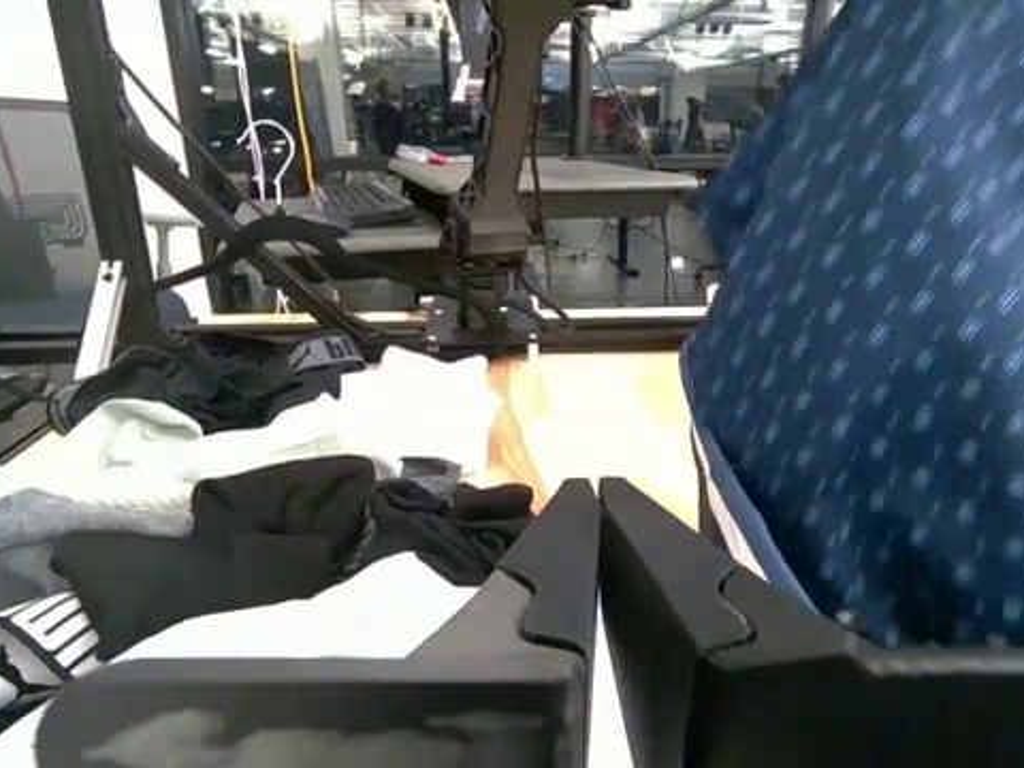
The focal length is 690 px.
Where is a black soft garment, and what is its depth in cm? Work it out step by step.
Location: (265, 551)
Edges: (76, 594), (366, 505)
Apparent size = √((366 − 76)² + (594 − 505)²) = 303 px
Physical size ≈ 15.3 cm
Distance from the camera = focal length × physical size / apparent size = 690 × 15.3 / 303 = 34.8 cm
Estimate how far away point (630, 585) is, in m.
0.079
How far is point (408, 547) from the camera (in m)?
0.370
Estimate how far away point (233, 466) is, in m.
0.452
